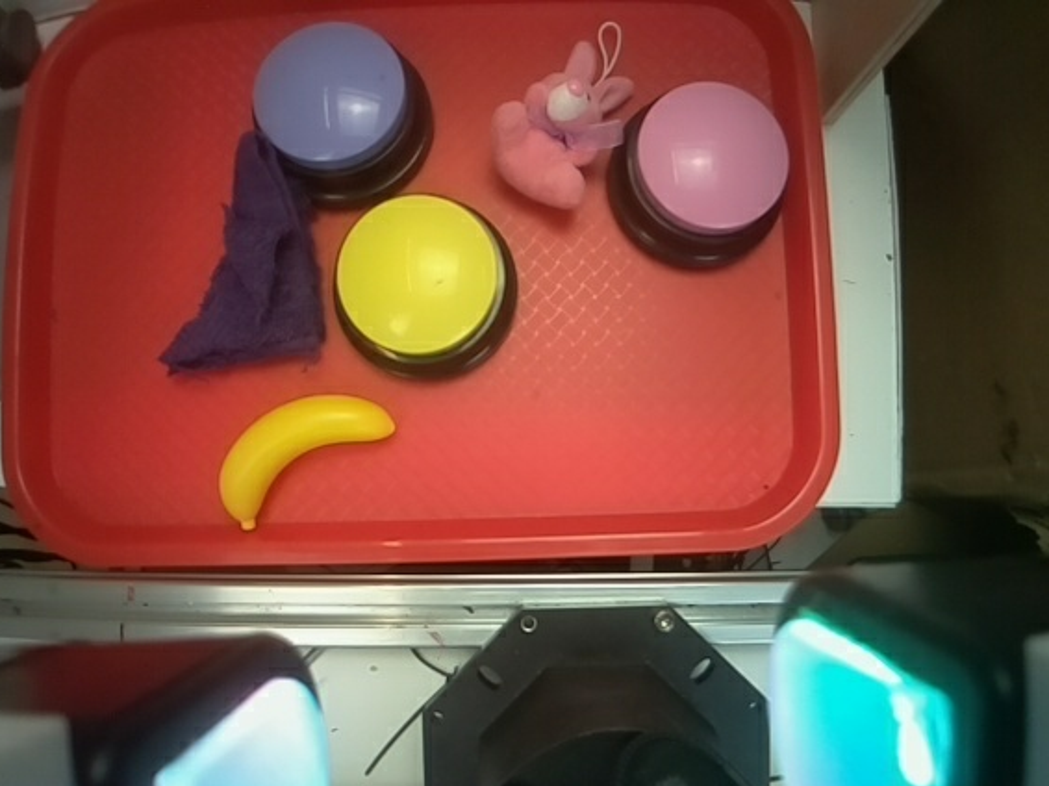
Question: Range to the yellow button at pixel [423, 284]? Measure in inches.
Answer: 10 in from the camera.

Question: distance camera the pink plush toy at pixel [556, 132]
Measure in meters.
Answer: It's about 0.28 m away.

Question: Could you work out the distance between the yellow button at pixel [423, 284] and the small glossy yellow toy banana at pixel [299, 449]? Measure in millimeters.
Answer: Approximately 95 mm.

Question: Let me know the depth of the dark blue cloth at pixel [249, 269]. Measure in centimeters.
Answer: That's 27 cm.

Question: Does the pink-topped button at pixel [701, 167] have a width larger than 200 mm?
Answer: nope

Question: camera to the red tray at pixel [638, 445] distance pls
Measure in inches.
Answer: Close to 12 in.

